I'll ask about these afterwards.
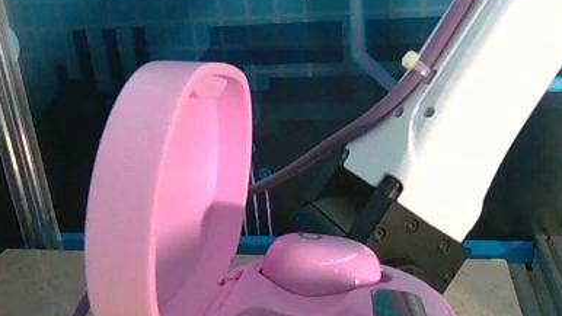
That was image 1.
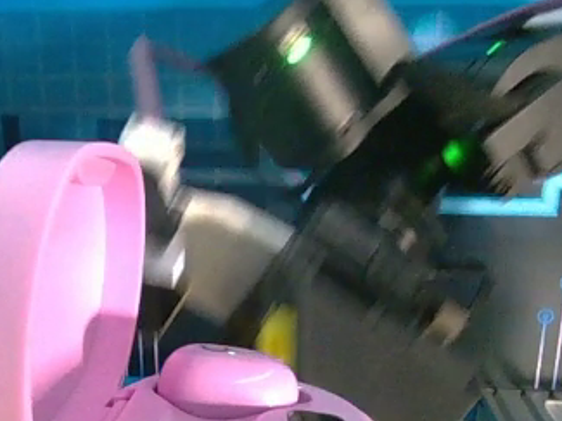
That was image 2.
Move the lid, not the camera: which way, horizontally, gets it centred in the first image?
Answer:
right
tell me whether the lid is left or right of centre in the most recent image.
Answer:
left
